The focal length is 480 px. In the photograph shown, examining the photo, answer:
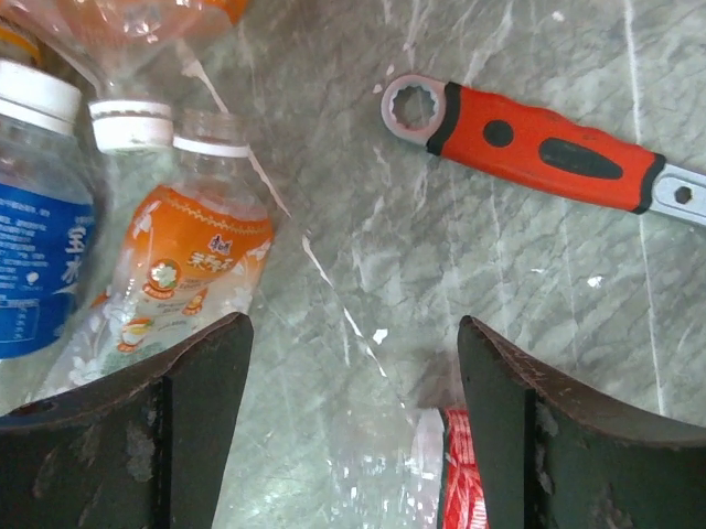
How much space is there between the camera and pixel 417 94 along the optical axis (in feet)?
0.73

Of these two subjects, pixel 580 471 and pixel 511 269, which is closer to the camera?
pixel 580 471

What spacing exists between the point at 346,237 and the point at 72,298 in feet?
0.43

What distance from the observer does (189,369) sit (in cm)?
10.1

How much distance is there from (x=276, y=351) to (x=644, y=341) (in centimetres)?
19.0

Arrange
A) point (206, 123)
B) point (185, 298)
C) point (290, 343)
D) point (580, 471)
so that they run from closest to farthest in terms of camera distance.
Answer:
point (580, 471), point (185, 298), point (206, 123), point (290, 343)

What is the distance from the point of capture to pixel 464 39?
22.7 centimetres

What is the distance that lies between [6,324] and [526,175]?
0.23 meters

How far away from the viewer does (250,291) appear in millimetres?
229

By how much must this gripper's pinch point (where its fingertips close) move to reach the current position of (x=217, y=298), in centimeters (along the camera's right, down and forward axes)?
(-5.9, -0.4, 6.2)

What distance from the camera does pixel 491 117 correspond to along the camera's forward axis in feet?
0.71

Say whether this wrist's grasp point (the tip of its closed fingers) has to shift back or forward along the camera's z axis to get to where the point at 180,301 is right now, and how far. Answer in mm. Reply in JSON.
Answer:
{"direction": "forward", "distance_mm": 40}

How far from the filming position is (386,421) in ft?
0.81

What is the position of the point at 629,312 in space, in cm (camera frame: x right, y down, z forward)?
(14.2, 2.5, 23.7)

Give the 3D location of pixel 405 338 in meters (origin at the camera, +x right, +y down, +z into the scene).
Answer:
(0.027, 0.038, 0.242)

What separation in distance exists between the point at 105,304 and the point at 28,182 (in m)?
0.06

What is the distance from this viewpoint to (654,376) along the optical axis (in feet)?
0.79

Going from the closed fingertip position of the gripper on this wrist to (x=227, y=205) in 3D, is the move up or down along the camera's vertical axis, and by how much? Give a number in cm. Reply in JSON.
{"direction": "up", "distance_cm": 4.2}

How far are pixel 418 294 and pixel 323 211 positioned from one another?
63 millimetres

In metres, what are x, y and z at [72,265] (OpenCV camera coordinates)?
(-0.124, 0.000, 0.214)

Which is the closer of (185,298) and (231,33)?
(185,298)

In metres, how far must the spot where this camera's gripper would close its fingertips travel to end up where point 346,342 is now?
0.10

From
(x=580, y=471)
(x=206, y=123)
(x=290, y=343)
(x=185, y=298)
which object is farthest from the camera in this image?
(x=290, y=343)

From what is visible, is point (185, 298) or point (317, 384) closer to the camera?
point (185, 298)

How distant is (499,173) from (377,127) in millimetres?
62

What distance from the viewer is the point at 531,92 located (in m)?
0.23

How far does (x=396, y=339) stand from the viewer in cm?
24.2
